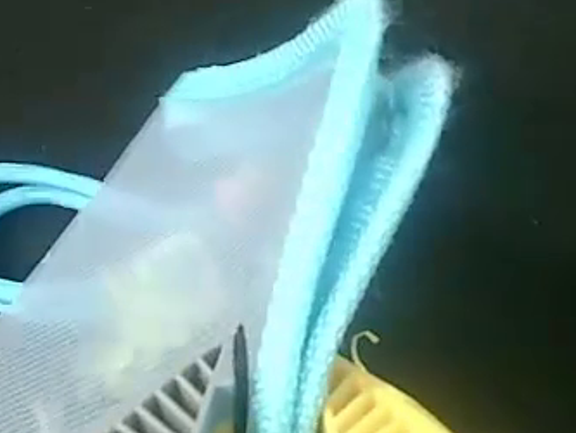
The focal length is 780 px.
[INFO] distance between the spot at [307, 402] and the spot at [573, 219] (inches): 5.6
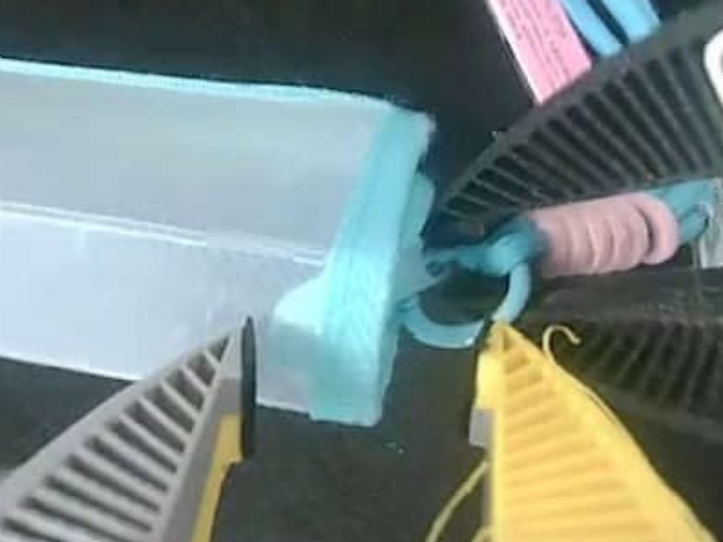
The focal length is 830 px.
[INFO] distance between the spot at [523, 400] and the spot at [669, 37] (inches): 2.3
